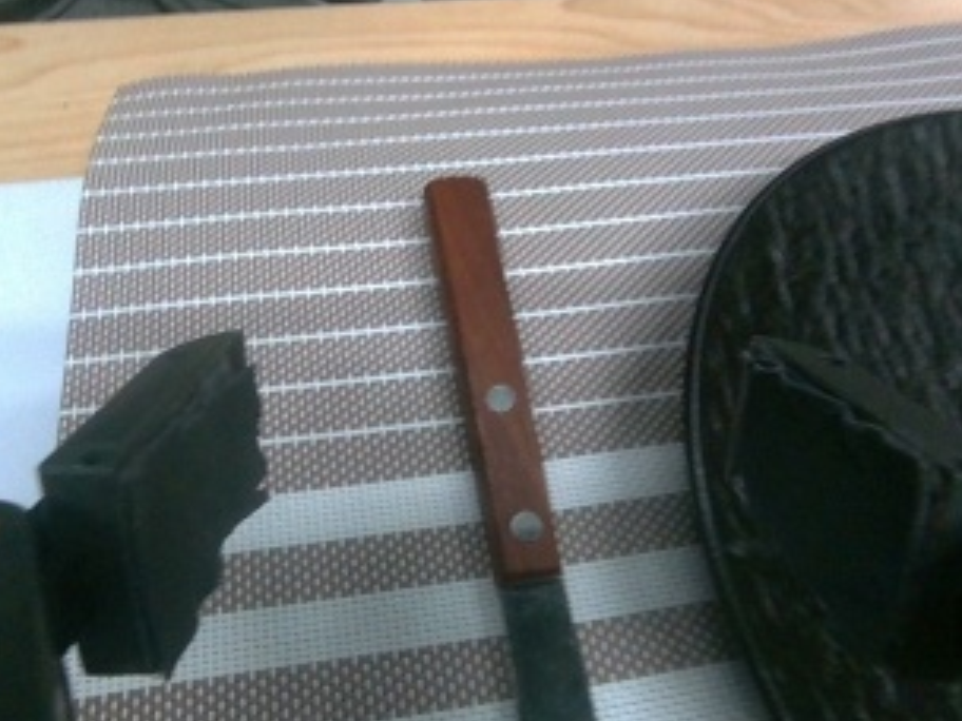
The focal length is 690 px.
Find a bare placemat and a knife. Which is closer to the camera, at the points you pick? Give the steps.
Bare placemat: at (251, 235), depth ~ 17.9 cm
Knife: at (549, 678), depth ~ 12.5 cm
Depths: 12.5 < 17.9
Closer to the camera: knife
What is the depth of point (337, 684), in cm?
12.9
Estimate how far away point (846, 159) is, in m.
0.169
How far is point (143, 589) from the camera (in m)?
0.070
